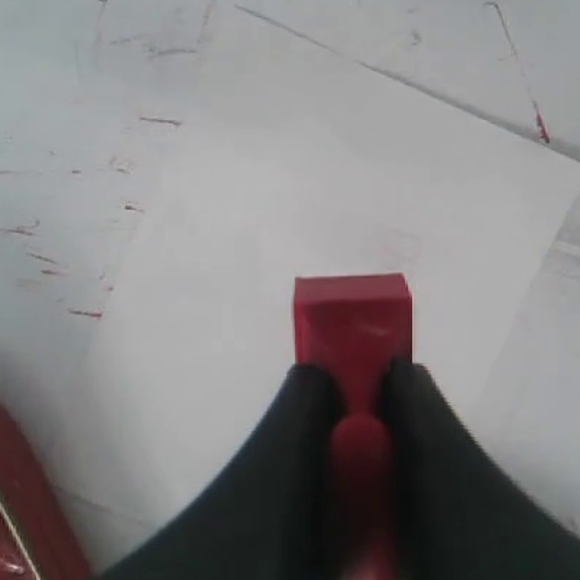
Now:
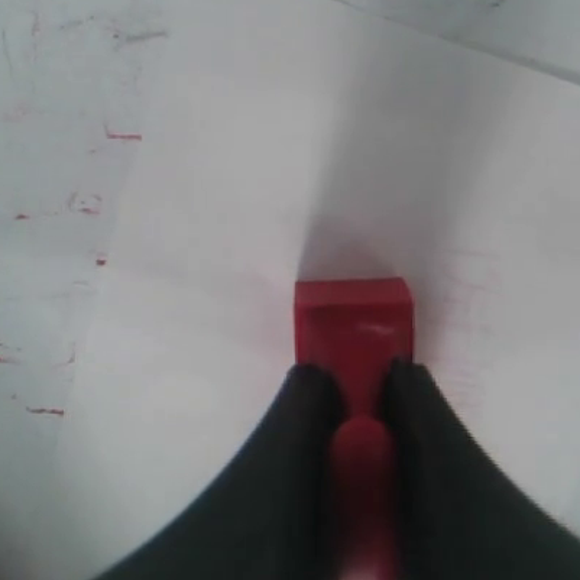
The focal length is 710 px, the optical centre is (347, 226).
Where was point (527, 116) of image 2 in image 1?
[435, 122]
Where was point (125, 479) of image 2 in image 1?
[133, 369]
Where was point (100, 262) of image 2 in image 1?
[128, 207]
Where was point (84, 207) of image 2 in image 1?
[120, 168]
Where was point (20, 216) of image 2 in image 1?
[76, 171]
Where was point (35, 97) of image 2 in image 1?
[93, 88]
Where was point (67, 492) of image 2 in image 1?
[91, 376]
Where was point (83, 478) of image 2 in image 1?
[103, 366]
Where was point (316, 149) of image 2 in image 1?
[285, 136]
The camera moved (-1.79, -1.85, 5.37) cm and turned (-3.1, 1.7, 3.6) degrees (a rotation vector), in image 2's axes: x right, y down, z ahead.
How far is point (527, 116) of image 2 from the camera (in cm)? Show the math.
Match in image 1: (435, 122)
Lens distortion: small
Without the rotation = (435, 122) rotated by (3.1, -1.7, -3.6) degrees = (406, 78)
Shift in x = 406 - 527 = -121 px
Pixels from centre = 406 - 347 = 59 px
Depth = (focal length * move right - pixels from centre * move ahead) / shift = (710 * (-1.79) - 59 * 5.37) / (-121) = (-1270.9 - 316.83) / (-121) = -1587.73 / (-121) = 13.1 cm
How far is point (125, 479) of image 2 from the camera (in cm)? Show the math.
Match in image 1: (133, 369)
Lens distortion: small
Without the rotation = (133, 369) rotated by (3.1, -1.7, -3.6) degrees = (120, 344)
Shift in y = 344 - 479 = -135 px
Pixels from centre = 344 - 226 = 118 px
Depth = (focal length * move down - pixels from centre * move ahead) / shift = (710 * (-1.85) - 118 * 5.37) / (-135) = (-1313.5 - 633.66) / (-135) = -1947.16 / (-135) = 14.4 cm
